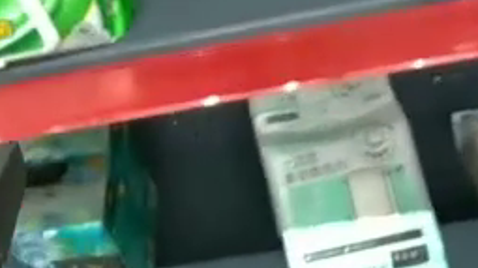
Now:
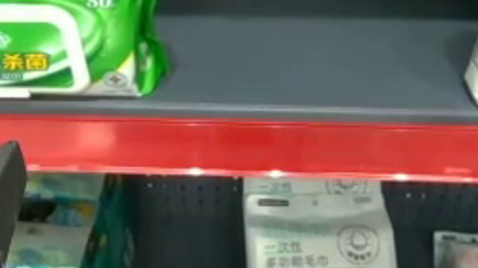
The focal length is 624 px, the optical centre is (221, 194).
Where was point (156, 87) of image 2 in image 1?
[128, 28]
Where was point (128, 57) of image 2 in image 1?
[90, 4]
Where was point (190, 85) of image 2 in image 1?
[163, 18]
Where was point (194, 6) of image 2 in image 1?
out of view
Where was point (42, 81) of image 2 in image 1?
[12, 48]
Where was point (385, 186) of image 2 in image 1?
[391, 78]
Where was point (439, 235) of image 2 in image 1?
[457, 115]
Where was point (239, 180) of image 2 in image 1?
[243, 102]
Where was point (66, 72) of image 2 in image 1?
[33, 33]
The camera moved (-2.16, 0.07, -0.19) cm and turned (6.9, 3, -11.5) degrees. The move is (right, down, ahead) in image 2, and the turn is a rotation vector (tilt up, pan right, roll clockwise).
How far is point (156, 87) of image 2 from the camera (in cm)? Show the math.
In image 1: (128, 28)
Lens distortion: small
With the camera's turn undone = (128, 28) rotated by (-6.9, -3, 11.5) degrees = (124, 87)
Parallax in x = 124 − 156 = -32 px
Pixels from centre = 124 − 221 = -97 px
Depth = (focal length × move right − pixels from centre × move ahead) ÷ parallax = (624 × (-2.16) − (-97) × (-0.19)) ÷ (-32) = (-1347.84 − 18.43) ÷ (-32) = -1366.27 ÷ (-32) = 42.7 cm
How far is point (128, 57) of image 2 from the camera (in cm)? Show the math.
In image 1: (90, 4)
Lens distortion: small
With the camera's turn undone = (90, 4) rotated by (-6.9, -3, 11.5) degrees = (93, 57)
Parallax in x = 93 − 128 = -35 px
Pixels from centre = 93 − 221 = -128 px
Depth = (focal length × move right − pixels from centre × move ahead) ÷ parallax = (624 × (-2.16) − (-128) × (-0.19)) ÷ (-35) = (-1347.84 − 24.32) ÷ (-35) = -1372.16 ÷ (-35) = 39.2 cm
